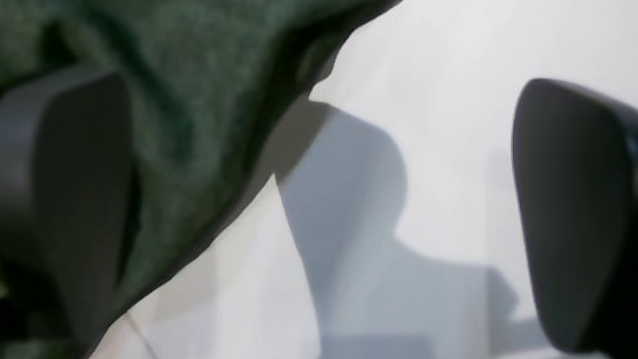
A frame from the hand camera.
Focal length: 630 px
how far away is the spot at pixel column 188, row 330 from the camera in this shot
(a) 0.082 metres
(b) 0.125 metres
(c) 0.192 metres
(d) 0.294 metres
c
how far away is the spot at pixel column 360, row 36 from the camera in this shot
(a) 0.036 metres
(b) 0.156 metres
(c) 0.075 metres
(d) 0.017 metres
b
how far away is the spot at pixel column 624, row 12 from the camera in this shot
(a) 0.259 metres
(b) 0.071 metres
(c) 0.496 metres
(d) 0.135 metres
d
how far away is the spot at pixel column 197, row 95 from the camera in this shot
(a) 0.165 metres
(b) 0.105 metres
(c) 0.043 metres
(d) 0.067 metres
a
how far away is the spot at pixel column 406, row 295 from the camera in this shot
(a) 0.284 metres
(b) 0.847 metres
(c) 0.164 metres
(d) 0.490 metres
c
